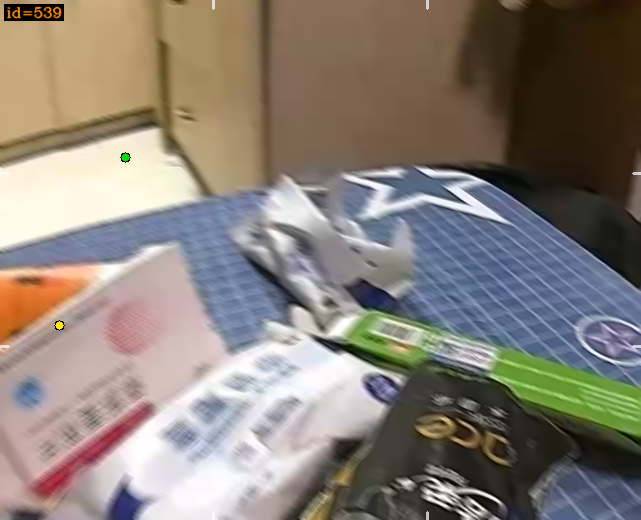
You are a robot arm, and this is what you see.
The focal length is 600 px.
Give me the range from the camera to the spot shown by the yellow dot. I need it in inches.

8.3 inches

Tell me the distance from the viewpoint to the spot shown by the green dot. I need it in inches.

82.7 inches

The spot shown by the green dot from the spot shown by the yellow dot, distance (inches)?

79.8 inches

